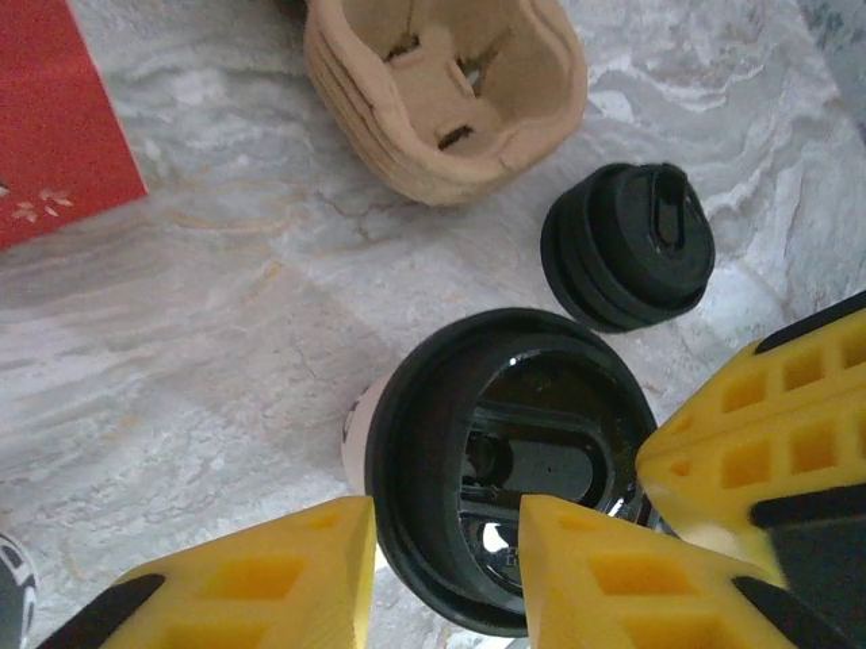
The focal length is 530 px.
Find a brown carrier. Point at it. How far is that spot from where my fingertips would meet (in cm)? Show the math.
Where the fingertips would meet: pixel (447, 524), depth ≈ 9.3 cm
Brown carrier: pixel (447, 95), depth ≈ 24.9 cm
Forward = object depth − fingertip depth = 24.9 − 9.3 = 15.6 cm
Right of the fingertips ≈ 0.2 cm
Down from the fingertips ≈ -14.3 cm
Straight-line distance = √(forward² + right² + down²) = √(15.6² + 0.2² + (-14.3)²) = 21.2 cm
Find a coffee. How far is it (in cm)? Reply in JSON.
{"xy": [508, 461], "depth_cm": 13.1}
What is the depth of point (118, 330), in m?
0.211
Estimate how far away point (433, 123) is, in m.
0.245
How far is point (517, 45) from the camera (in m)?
0.233
